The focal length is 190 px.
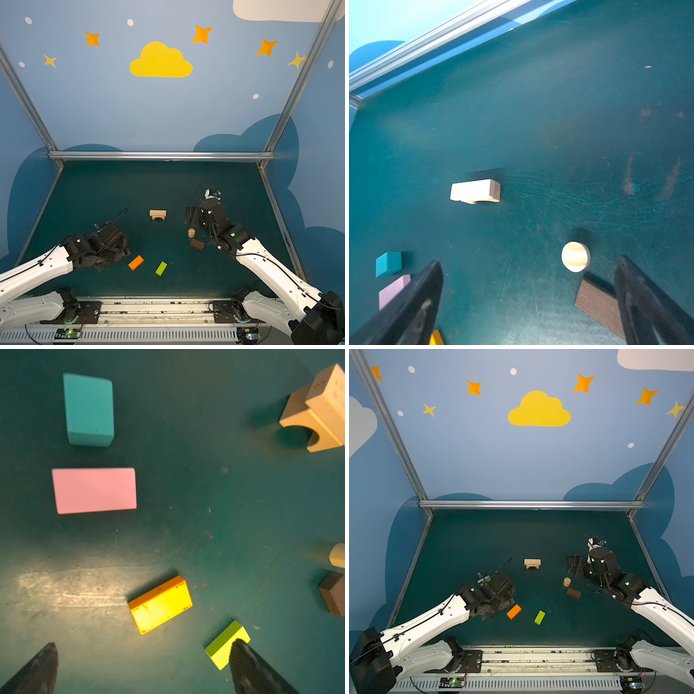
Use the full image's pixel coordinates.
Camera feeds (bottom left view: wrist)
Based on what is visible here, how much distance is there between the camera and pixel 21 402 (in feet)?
0.408

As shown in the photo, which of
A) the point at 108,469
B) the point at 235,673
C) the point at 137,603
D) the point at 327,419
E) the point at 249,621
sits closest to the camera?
the point at 235,673

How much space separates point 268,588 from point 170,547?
0.482 ft

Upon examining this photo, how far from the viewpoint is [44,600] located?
141 mm

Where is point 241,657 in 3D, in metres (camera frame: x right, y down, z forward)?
(0.029, 0.054, 0.083)

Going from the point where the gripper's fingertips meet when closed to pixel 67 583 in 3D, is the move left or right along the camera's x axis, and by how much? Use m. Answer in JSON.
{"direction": "left", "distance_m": 0.074}

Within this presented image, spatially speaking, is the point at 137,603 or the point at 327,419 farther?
the point at 327,419

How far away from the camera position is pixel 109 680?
174 mm

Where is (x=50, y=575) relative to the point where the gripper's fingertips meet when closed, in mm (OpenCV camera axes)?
(-85, -18, 54)

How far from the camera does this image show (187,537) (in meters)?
0.195

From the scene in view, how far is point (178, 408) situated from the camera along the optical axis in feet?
0.575

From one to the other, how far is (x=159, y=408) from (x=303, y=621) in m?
0.318

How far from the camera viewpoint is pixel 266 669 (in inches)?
2.96

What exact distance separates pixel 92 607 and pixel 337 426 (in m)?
0.268

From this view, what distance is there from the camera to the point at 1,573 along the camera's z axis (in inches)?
4.95

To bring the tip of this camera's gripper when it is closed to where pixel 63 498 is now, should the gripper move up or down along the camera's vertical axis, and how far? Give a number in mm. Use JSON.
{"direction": "up", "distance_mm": 75}

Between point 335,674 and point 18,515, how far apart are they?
51.1cm

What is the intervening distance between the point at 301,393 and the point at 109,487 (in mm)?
201

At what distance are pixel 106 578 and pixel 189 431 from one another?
142 mm

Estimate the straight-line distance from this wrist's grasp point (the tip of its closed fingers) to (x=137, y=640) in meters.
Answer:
0.111

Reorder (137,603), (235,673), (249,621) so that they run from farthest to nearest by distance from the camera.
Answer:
1. (249,621)
2. (137,603)
3. (235,673)

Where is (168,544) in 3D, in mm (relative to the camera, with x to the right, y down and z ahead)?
(-5, 22, 186)

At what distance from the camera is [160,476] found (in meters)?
0.175

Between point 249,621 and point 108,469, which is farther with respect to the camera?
point 249,621

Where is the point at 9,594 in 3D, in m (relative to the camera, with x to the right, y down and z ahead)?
(-0.128, 0.053, 0.129)

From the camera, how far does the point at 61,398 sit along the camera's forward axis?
13.5cm

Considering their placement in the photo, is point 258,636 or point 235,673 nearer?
point 235,673
